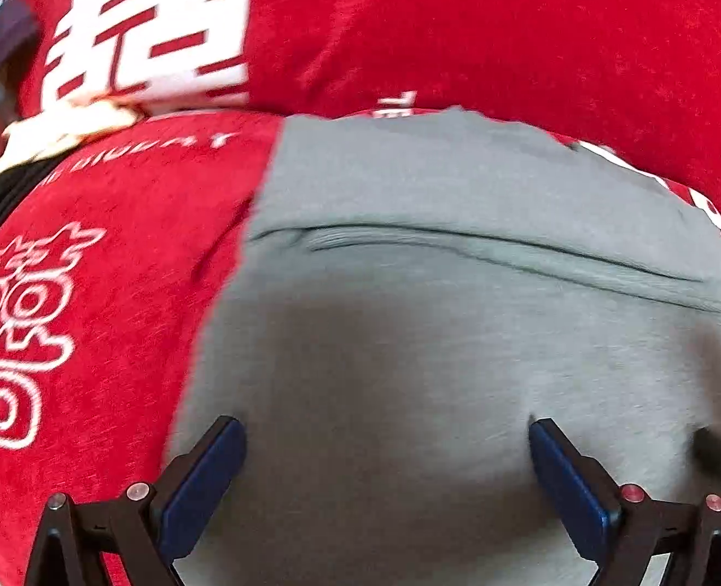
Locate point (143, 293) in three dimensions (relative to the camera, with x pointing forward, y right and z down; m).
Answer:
(0.168, -0.127, -0.002)

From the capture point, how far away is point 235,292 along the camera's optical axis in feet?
0.471

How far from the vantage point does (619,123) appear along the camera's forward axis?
253mm

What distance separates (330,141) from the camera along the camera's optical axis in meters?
0.235

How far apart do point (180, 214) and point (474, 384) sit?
21.5cm

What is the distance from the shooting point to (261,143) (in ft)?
0.975

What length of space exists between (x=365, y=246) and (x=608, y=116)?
0.326m

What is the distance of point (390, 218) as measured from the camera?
15.8cm

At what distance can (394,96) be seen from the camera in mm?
305

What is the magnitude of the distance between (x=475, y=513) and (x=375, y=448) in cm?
4.2

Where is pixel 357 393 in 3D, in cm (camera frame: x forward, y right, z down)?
(11.8, -0.1, 3.6)

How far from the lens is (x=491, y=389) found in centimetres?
11.6

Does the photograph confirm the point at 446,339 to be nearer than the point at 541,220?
Yes

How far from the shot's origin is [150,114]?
1.125 ft

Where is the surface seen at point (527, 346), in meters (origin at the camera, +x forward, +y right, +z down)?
(0.126, 0.069, 0.021)

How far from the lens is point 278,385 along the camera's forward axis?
12.0 cm

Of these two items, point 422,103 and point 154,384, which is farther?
point 422,103

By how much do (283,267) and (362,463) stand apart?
3.63 inches

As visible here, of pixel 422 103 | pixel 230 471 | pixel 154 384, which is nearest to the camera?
pixel 230 471

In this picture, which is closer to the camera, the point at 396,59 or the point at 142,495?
the point at 142,495

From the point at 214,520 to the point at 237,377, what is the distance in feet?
0.182

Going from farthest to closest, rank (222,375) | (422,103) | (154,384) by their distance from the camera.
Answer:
(422,103), (154,384), (222,375)

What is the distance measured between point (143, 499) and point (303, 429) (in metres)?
0.062
